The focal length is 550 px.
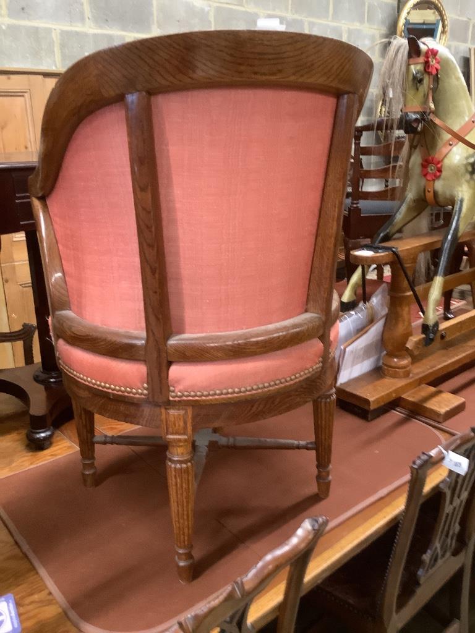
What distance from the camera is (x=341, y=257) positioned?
3.09 m

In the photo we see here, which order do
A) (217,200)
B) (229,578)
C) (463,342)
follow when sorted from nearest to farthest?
(217,200) → (229,578) → (463,342)

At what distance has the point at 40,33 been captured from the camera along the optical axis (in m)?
2.34

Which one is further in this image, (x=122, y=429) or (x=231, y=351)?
(x=122, y=429)

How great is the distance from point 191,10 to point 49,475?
7.85 ft

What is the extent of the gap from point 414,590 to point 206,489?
19.2 inches

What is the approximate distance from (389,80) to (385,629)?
4.54ft

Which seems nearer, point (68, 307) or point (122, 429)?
point (68, 307)

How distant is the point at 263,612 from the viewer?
93 cm

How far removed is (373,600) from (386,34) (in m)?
3.69

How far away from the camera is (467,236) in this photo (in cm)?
177

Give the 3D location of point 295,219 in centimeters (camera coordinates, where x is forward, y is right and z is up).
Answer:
(91, 10, 16)

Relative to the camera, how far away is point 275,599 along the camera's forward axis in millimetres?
952

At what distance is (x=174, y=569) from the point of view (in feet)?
3.41

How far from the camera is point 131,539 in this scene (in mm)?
1123

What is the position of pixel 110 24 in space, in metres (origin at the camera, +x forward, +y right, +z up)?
(2.53, -0.58, 1.34)

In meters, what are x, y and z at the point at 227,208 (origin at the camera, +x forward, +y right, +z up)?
(0.84, -0.02, 0.16)

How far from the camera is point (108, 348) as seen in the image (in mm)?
903

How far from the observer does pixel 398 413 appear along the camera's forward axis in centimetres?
164

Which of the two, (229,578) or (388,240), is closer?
(229,578)

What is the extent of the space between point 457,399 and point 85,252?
3.93 feet

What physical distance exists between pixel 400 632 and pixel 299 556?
118 cm

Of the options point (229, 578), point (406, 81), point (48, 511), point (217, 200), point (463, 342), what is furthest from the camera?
point (463, 342)
